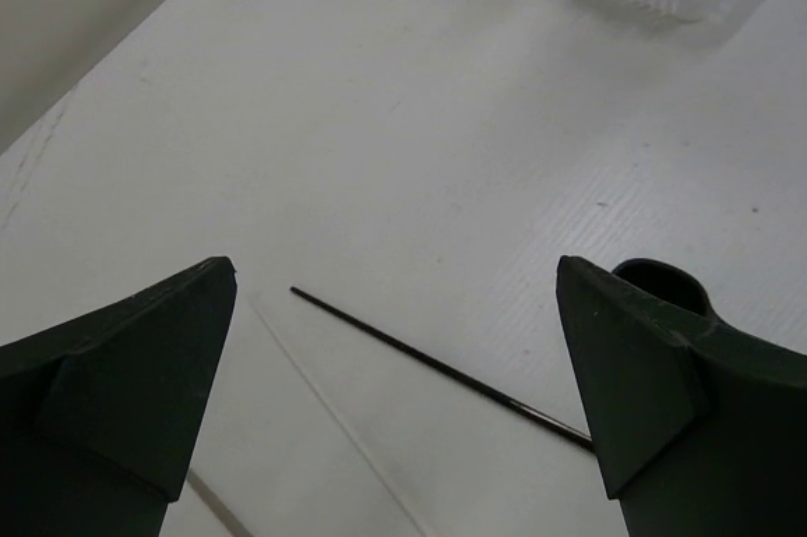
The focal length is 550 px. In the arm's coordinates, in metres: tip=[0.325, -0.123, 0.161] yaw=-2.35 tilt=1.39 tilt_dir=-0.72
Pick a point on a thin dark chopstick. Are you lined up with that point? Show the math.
Thin dark chopstick: at (443, 368)
Going straight down, the gripper lands at: (491, 374)
Offset right in the image ≈ -0.025 m
Offset up in the image ≈ 0.004 m
Image right, in the arm's axes = (cos(yaw), sin(yaw)) = (cos(-2.35), sin(-2.35)) = (-0.703, -0.711)
Image up, in the arm's axes = (-sin(yaw), cos(yaw)) = (0.711, -0.703)
Move = offset right · image right + offset up · image up = -0.025 · (-0.703, -0.711) + 0.004 · (0.711, -0.703) = (0.020, 0.015) m
New position = tip + move = (0.325, -0.123) + (0.020, 0.015) = (0.345, -0.108) m
Length of the move = √(0.020² + 0.015²) = 0.025 m
Lined up (within 0.02 m)? 0.025 ≥ 0.02, so no
